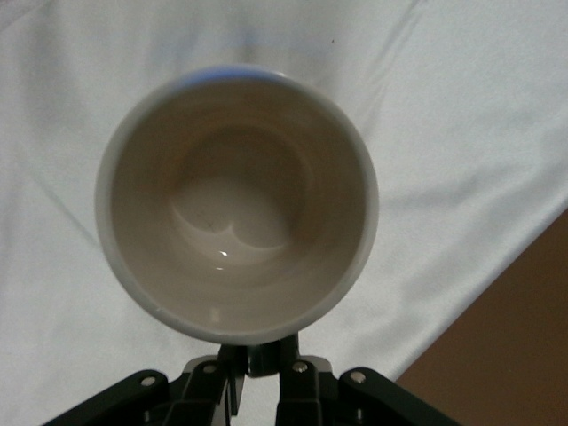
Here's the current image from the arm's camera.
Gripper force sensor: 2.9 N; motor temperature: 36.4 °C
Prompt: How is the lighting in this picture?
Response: The lighting is fairly dim and soft, with small bright reflections inside the mug.

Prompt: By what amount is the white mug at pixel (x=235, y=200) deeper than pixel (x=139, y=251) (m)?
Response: 0.054 m.

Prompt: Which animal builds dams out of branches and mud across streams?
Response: Beavers build dams out of branches and mud.

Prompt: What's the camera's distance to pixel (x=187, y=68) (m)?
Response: 0.197 m.

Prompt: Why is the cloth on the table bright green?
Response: It isn't green; the cloth is white.

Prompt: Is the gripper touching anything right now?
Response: Its fingertips appear to be at the near side of a white mug, perhaps holding its handle.

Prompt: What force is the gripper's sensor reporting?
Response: 2.9 N

